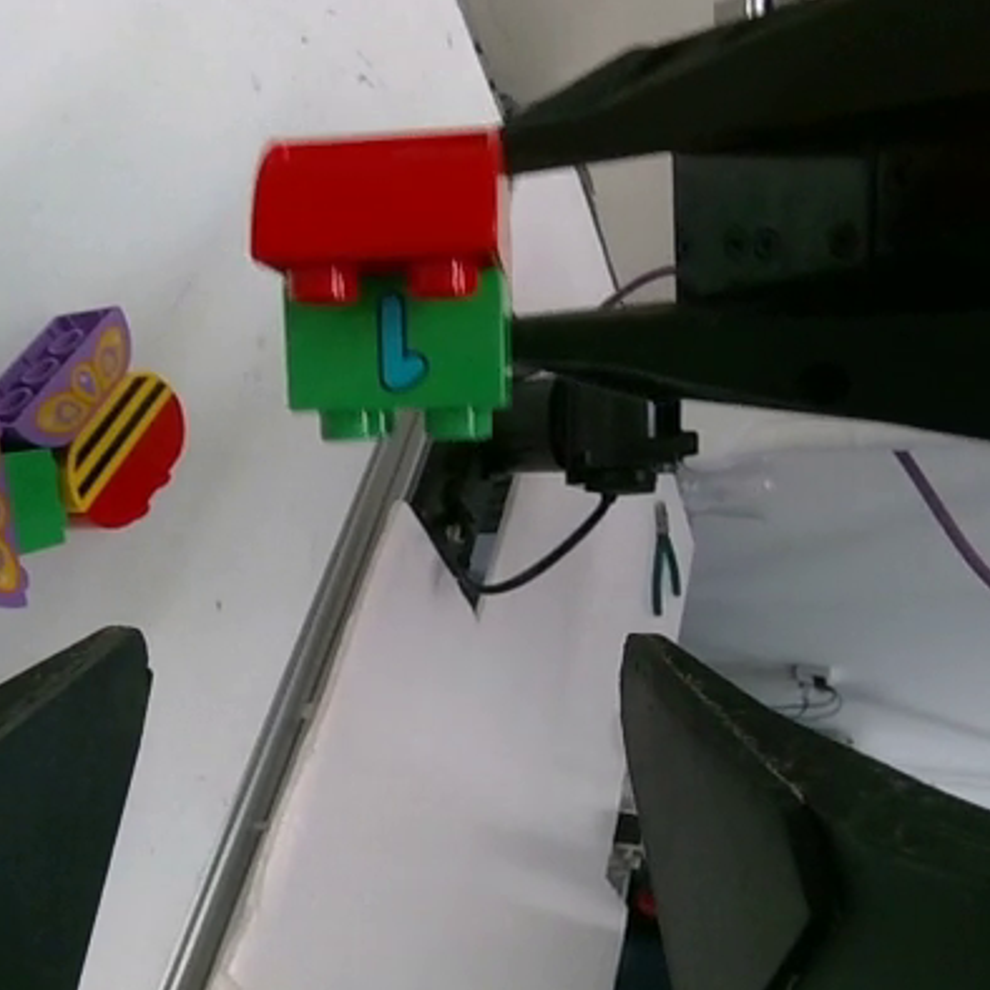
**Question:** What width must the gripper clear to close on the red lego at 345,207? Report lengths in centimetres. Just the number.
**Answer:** 1.8

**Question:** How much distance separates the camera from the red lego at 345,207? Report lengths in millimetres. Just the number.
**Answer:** 130

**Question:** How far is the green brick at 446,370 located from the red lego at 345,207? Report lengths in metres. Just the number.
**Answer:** 0.027

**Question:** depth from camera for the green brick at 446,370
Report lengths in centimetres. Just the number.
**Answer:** 14.3

